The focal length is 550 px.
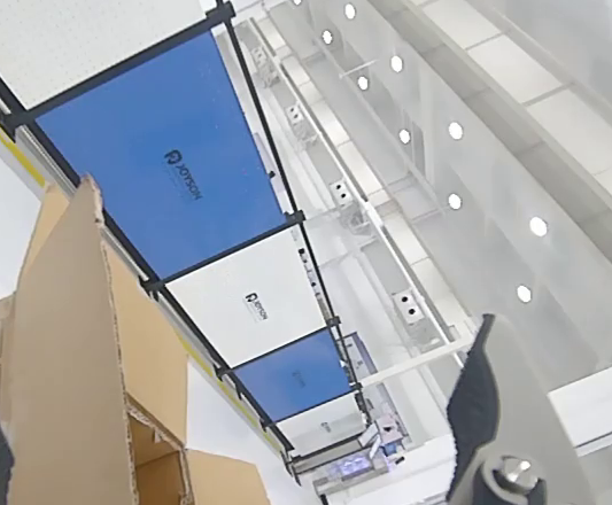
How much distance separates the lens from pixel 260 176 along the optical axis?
3.17m

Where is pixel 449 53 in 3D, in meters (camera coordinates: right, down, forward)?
(2.479, -3.495, 10.401)

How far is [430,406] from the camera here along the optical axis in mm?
9110

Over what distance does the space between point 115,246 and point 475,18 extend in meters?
8.99

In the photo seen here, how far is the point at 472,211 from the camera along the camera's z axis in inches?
420.72

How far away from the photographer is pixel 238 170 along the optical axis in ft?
10.12

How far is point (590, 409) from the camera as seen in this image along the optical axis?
23.608 feet

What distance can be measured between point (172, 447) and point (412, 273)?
32.306 feet

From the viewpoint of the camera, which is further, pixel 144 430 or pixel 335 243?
pixel 335 243

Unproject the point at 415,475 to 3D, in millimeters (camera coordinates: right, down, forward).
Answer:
(1444, 2957, 7349)

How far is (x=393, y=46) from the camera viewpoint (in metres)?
11.03

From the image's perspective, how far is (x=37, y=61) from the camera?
2.23 m

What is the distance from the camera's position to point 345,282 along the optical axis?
394.36 inches

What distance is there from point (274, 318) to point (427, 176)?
751.8 centimetres

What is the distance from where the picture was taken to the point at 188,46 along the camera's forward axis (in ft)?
8.12

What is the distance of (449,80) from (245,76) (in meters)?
8.36

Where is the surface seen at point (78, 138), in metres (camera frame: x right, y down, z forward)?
(-1.090, -0.562, 2.557)

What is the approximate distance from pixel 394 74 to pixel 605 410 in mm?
6957

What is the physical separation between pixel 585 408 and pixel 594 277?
7.553 feet
